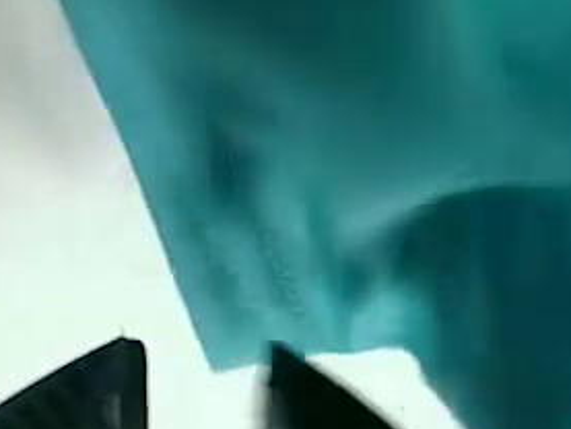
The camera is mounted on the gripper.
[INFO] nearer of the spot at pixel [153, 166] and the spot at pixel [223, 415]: spot at pixel [153, 166]
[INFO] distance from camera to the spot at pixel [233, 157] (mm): 132
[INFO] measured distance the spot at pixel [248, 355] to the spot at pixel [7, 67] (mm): 59
